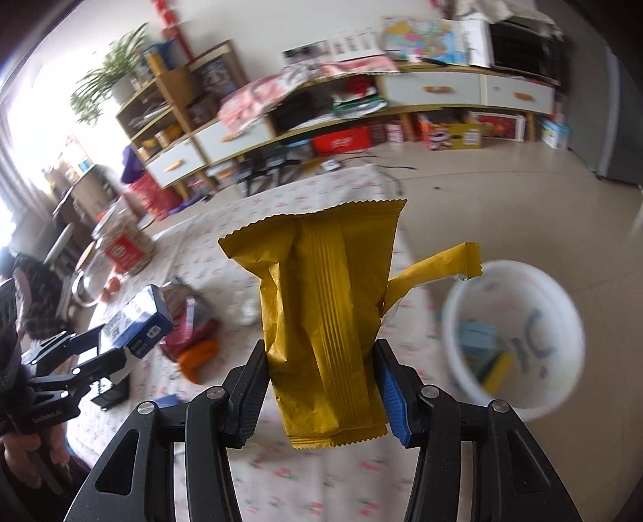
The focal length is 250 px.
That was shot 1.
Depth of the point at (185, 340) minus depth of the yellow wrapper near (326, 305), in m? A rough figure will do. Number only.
0.16
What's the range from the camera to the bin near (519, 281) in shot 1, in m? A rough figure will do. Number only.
0.25
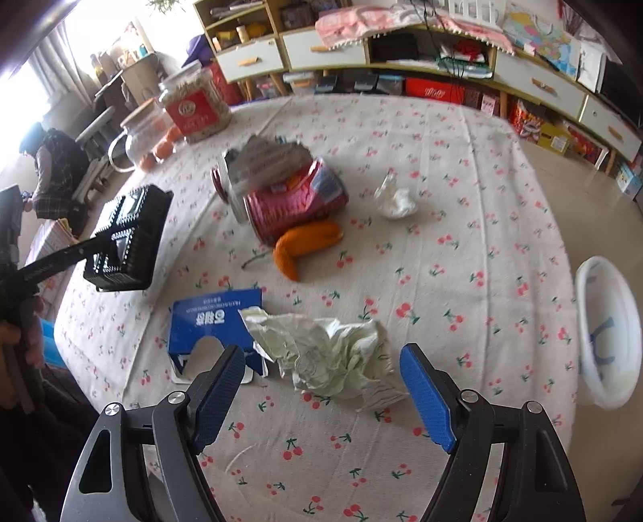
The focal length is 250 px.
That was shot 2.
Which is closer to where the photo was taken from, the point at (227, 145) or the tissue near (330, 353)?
tissue near (330, 353)
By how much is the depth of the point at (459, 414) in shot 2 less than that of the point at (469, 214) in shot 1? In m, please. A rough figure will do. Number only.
0.62
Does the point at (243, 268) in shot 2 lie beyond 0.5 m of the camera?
No
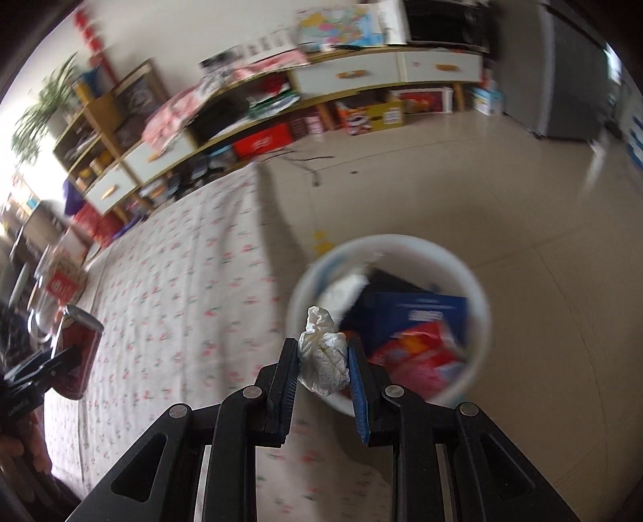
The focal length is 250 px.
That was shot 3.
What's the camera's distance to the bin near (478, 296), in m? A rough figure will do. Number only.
0.20
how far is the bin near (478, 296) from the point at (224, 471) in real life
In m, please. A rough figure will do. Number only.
0.24
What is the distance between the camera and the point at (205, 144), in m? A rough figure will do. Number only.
0.95
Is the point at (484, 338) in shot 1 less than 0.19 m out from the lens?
No
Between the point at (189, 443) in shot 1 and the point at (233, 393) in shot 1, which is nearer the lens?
point at (189, 443) in shot 1
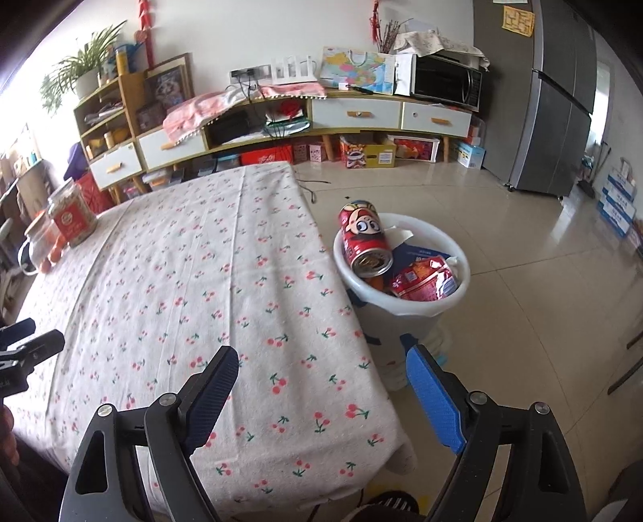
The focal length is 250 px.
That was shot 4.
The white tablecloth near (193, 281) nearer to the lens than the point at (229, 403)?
No
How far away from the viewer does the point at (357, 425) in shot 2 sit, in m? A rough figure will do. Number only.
0.14
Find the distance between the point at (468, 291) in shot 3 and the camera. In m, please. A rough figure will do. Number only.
0.22
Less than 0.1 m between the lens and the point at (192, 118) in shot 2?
No
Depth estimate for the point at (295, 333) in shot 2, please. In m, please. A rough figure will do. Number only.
0.12
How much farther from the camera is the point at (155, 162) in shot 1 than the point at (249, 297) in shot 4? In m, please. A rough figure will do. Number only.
0.79
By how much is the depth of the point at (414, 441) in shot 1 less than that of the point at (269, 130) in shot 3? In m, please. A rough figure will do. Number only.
0.95
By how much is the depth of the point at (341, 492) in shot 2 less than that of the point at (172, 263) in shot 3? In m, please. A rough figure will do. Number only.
0.19
